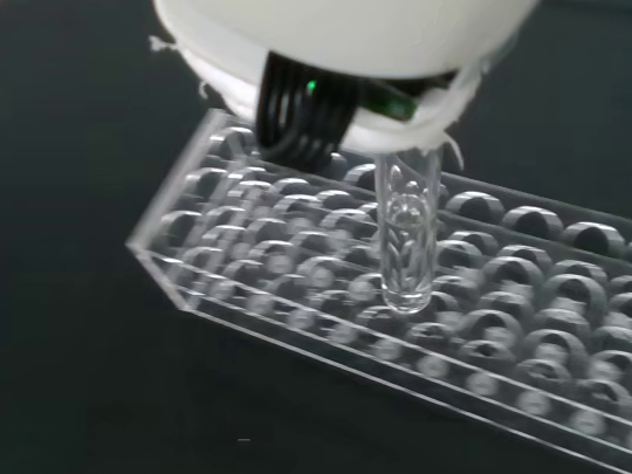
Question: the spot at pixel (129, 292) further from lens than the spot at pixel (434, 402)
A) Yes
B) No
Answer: A)

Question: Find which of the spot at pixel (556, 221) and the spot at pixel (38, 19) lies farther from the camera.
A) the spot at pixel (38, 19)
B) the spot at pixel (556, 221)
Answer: A)

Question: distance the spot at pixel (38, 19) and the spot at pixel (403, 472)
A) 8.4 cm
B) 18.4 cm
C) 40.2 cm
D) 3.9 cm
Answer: C)

